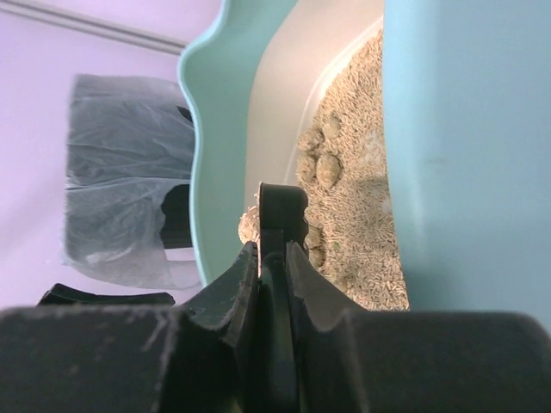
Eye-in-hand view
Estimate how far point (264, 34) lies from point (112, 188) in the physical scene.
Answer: 218 millimeters
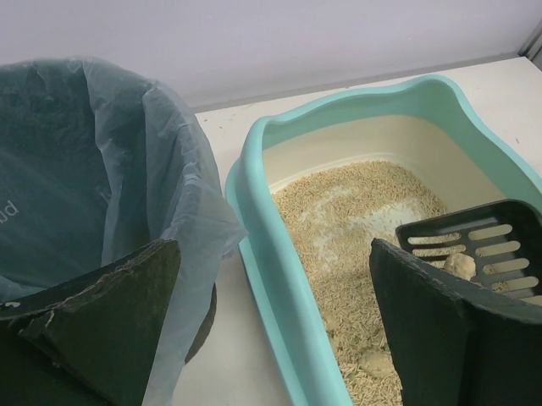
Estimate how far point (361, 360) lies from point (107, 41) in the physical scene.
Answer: 551 millimeters
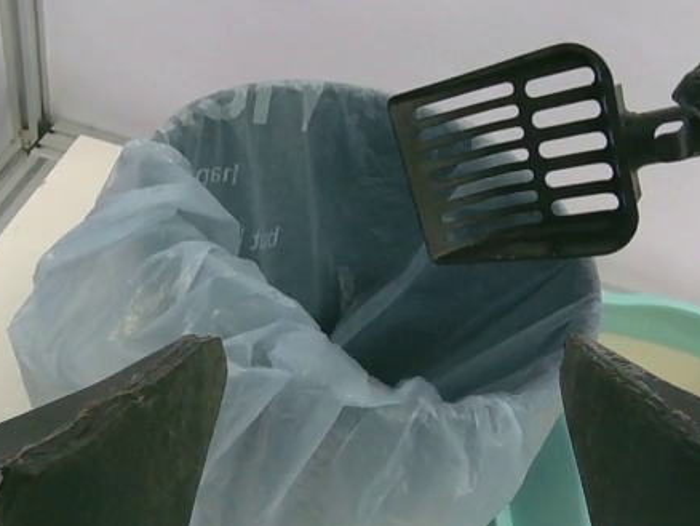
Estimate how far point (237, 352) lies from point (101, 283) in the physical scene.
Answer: 60 millimeters
